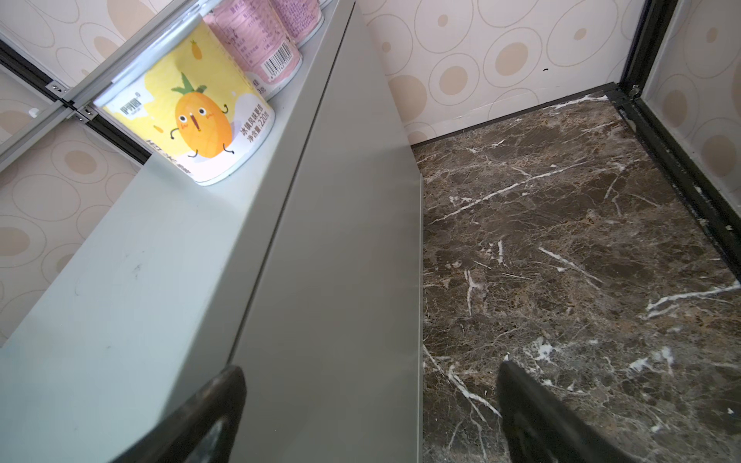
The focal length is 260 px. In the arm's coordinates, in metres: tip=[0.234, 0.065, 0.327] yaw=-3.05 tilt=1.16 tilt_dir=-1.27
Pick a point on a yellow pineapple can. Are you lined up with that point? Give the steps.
Yellow pineapple can: pixel (183, 98)
Spot straight below the gripper: (474, 420)
Gap right in the picture: about -0.072 m
Gap up in the picture: about 0.117 m
Picture right, in the arm's axes = (cos(yaw), sin(yaw)) = (cos(-3.05), sin(-3.05)) = (-0.996, -0.091)
Picture up, in the arm's axes = (-sin(yaw), cos(yaw)) = (0.091, -0.996)
Move = gap right * picture right + gap up * picture up = -0.072 * (-0.996, -0.091) + 0.117 * (0.091, -0.996) = (0.082, -0.110) m
Target = tip + move = (0.234, 0.065) + (0.082, -0.110) = (0.316, -0.045) m
Distance to move = sqrt(0.082^2 + (-0.110)^2) = 0.137 m
Lined up (within 0.02 m)? 0.137 >= 0.02, so no
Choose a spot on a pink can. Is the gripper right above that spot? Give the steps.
Pink can: pixel (245, 24)
Spot straight below the gripper: (474, 420)
Gap right in the picture: about -0.059 m
Gap up in the picture: about 0.200 m
Picture right, in the arm's axes = (cos(yaw), sin(yaw)) = (cos(-3.05), sin(-3.05)) = (-0.996, -0.091)
Picture up, in the arm's axes = (-sin(yaw), cos(yaw)) = (0.091, -0.996)
Move = gap right * picture right + gap up * picture up = -0.059 * (-0.996, -0.091) + 0.200 * (0.091, -0.996) = (0.077, -0.194) m
Target = tip + move = (0.234, 0.065) + (0.077, -0.194) = (0.311, -0.129) m
Distance to move = sqrt(0.077^2 + (-0.194)^2) = 0.209 m
Lined up (within 0.02 m)? 0.209 >= 0.02, so no
